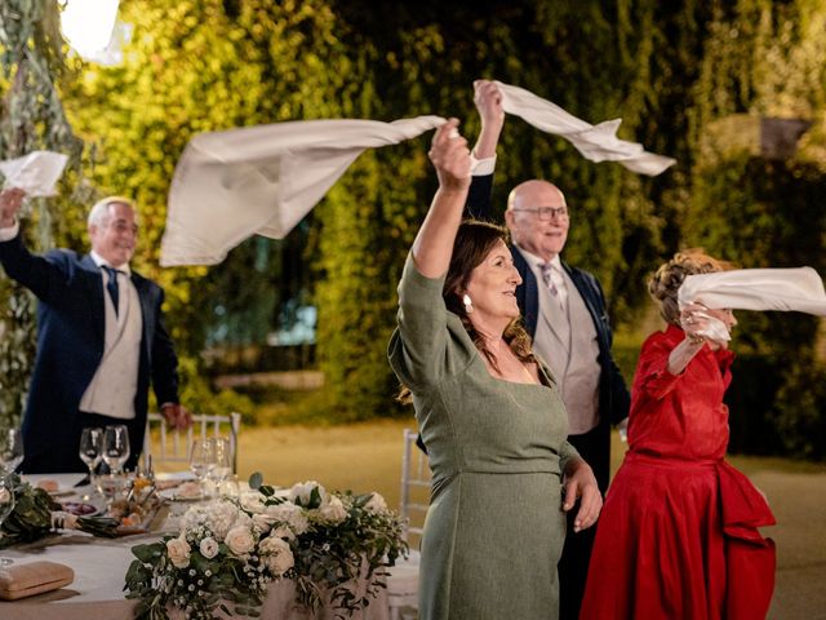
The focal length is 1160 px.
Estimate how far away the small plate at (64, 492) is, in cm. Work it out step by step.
Edge pixels: (49, 494), (77, 492)
Real size ≈ 8.9 cm
Apparent size = √((77 - 49)² + (494 - 492)²) = 28 px
Distance = focal length × real size / apparent size = 1160 × 8.9 / 28 = 368.7 cm
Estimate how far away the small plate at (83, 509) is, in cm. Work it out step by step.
Edge pixels: (62, 508), (98, 508)
Real size ≈ 10.6 cm
Apparent size = 98 - 62 = 36 px
Distance = focal length × real size / apparent size = 1160 × 10.6 / 36 = 341.6 cm
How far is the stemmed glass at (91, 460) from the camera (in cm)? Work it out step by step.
Edge pixels: (99, 427), (96, 490)
Real size ≈ 19.4 cm
Apparent size = √((99 - 96)² + (490 - 427)²) = 63 px
Distance = focal length × real size / apparent size = 1160 × 19.4 / 63 = 357.2 cm
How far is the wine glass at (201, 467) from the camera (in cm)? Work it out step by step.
Edge pixels: (201, 438), (205, 497)
Real size ≈ 17.4 cm
Apparent size = √((205 - 201)² + (497 - 438)²) = 59 px
Distance = focal length × real size / apparent size = 1160 × 17.4 / 59 = 342.1 cm
